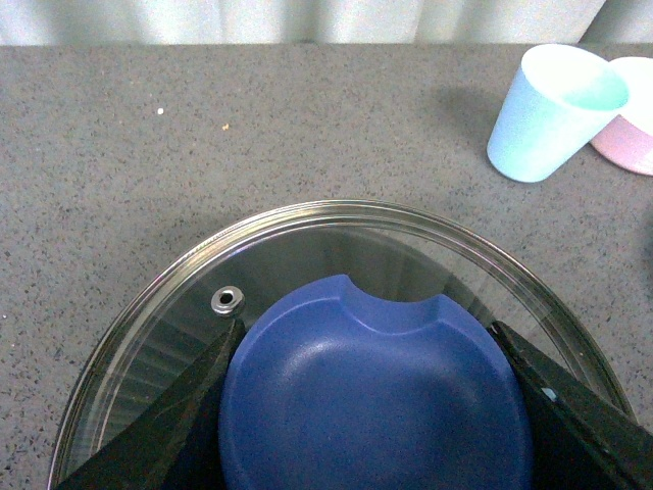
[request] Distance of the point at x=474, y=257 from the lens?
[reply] Roughly 15.0 centimeters from the viewpoint.
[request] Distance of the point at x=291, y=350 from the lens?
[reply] Roughly 8.5 centimeters from the viewpoint.
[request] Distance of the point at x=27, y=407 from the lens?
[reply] Roughly 20.4 centimeters from the viewpoint.
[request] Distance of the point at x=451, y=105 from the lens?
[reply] Roughly 38.0 centimeters from the viewpoint.
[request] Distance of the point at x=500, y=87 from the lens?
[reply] Roughly 40.6 centimeters from the viewpoint.
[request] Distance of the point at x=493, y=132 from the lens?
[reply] Roughly 33.4 centimeters from the viewpoint.
